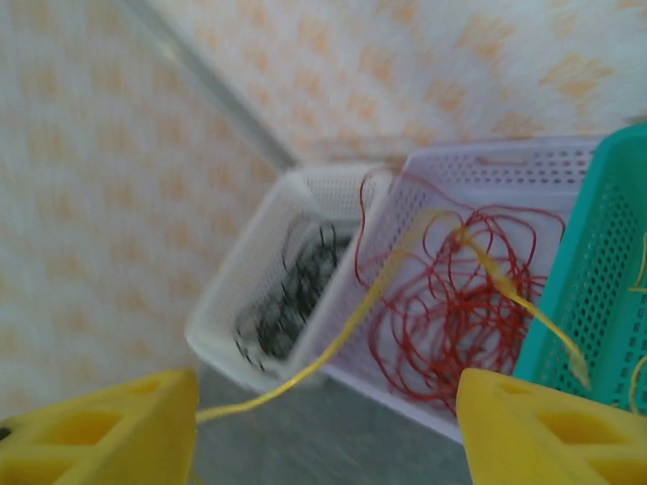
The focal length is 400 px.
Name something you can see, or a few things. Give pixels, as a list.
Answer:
- yellow cable (366,301)

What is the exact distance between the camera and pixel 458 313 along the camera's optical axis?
0.472m

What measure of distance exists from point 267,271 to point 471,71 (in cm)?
45.0

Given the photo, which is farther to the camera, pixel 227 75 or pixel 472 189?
pixel 227 75

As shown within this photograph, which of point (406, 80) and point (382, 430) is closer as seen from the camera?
point (382, 430)

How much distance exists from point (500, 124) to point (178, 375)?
1.600 feet

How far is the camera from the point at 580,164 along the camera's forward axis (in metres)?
0.440

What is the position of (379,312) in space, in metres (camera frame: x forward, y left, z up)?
(0.546, -0.072, -0.102)

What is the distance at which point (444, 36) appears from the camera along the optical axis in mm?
412

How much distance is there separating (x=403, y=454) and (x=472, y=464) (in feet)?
1.292

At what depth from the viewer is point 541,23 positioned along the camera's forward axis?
1.143ft

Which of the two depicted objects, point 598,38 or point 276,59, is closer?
point 598,38

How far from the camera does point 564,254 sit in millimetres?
339

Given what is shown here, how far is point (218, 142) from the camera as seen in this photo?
768 mm

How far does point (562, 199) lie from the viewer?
0.477 meters

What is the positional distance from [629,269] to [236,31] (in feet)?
1.926

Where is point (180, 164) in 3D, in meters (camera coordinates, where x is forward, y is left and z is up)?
(0.726, 0.271, 0.138)

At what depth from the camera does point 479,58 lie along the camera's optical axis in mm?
412
